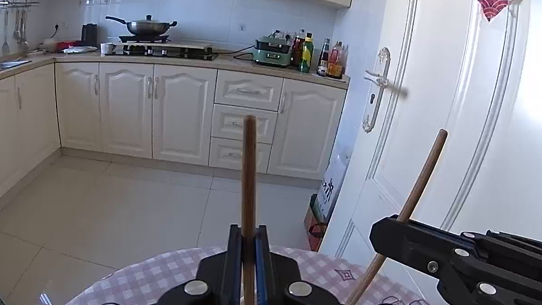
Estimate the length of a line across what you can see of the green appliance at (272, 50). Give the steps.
Actual size ~ 23.1 cm
Edges: (254, 48), (290, 53)
Size in the image = sqrt((290 - 254)**2 + (53 - 48)**2) = 36 px
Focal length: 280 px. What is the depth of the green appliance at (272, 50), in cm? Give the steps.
Depth = focal length * actual size / size in the image = 280 * 23.1 / 36 = 179.7 cm
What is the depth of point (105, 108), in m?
1.720
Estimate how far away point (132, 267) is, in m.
0.332
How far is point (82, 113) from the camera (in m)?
1.728
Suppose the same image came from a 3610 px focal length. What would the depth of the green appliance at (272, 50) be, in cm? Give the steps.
Depth = focal length * actual size / size in the image = 3610 * 23.1 / 36 = 2316.4 cm
